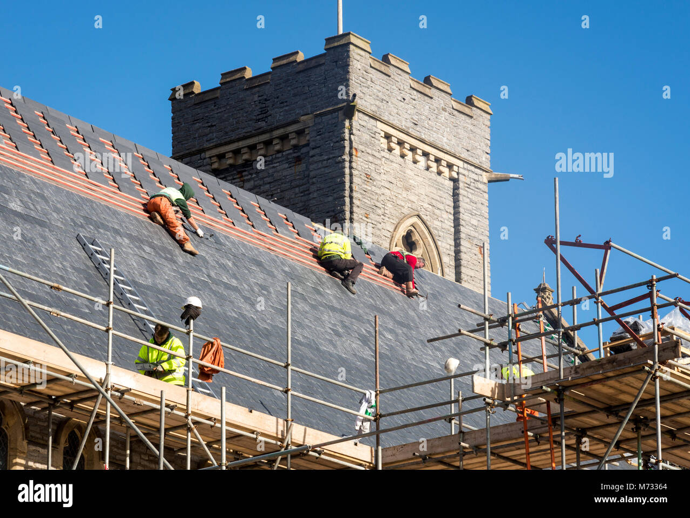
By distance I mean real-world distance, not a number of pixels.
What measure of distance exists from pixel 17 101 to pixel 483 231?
1915 centimetres

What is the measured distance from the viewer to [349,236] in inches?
1230

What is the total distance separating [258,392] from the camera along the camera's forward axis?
1876 centimetres

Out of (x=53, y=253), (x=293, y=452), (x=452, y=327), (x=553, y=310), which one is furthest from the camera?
(x=553, y=310)

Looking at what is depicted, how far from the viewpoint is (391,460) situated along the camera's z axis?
1856 cm

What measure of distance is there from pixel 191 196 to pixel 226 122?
49.2ft

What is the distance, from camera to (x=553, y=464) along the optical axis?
1590cm

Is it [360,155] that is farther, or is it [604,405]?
[360,155]

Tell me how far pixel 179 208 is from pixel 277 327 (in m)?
2.78

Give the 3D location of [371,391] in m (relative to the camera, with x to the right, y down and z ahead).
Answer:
(0.35, 1.75, 19.38)

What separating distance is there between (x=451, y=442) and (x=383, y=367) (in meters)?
4.59

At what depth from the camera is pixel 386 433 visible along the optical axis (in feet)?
65.8

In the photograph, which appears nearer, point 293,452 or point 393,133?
point 293,452

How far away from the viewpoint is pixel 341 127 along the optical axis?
119 feet

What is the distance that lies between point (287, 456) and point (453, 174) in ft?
76.2

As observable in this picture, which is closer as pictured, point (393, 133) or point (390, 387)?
point (390, 387)

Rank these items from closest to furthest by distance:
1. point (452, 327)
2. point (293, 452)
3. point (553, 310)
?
point (293, 452) < point (452, 327) < point (553, 310)

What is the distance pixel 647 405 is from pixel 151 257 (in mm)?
8028

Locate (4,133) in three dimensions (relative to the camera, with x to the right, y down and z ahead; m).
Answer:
(-4.92, -1.82, 21.23)

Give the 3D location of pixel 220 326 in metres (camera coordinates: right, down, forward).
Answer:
(-1.70, 0.92, 20.04)

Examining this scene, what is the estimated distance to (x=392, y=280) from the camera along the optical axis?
89.5 feet

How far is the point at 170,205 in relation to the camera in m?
22.2

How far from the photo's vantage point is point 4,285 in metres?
16.5
